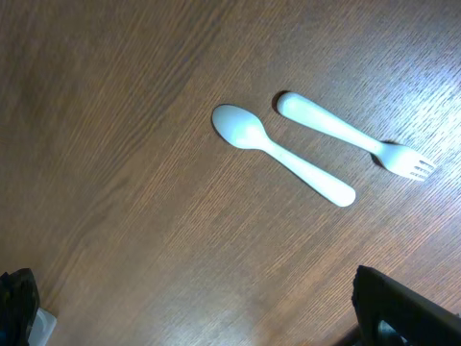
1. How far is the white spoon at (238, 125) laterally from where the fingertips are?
right: 4.5 centimeters
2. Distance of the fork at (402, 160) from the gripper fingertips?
27.0 centimeters
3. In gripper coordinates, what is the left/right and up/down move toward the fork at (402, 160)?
right: 19.2 centimeters, down: 3.4 centimeters
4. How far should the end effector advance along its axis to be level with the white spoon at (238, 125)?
20.2 centimeters
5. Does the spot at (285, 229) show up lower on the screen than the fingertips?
no
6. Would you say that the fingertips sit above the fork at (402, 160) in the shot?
no
